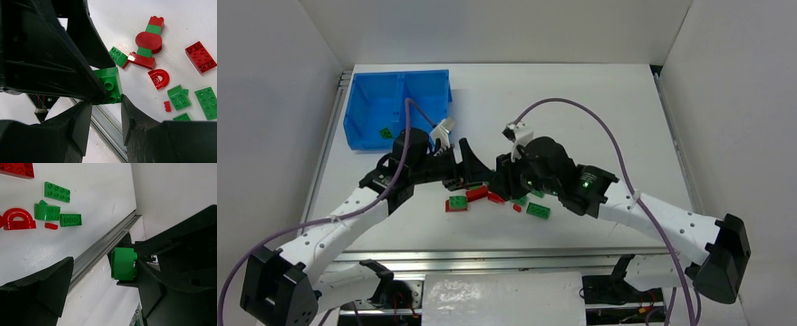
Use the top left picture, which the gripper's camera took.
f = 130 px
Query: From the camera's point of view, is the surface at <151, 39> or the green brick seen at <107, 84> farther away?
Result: surface at <151, 39>
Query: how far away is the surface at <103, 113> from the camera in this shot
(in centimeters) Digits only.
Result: 37.9
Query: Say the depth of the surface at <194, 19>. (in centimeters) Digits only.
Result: 30.6
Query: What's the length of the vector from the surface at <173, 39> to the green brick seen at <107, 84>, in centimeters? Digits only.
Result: 26.8
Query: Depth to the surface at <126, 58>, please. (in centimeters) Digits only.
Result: 33.3
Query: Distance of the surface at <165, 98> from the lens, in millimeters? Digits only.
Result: 313
